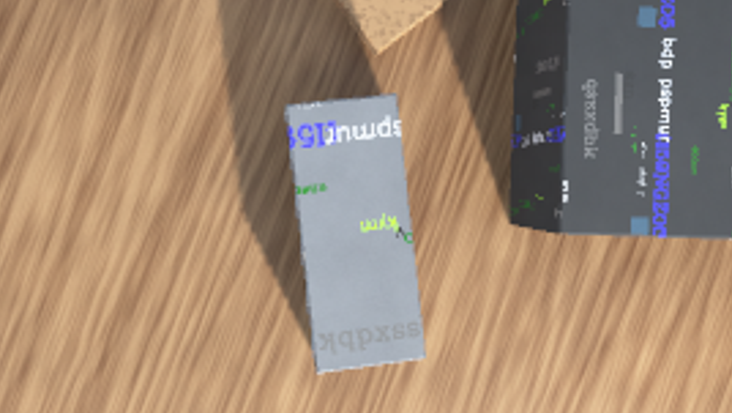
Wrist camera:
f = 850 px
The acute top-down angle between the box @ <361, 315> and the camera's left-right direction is 84 deg.
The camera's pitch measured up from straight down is 6 deg.
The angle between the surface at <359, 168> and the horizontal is 0 deg.
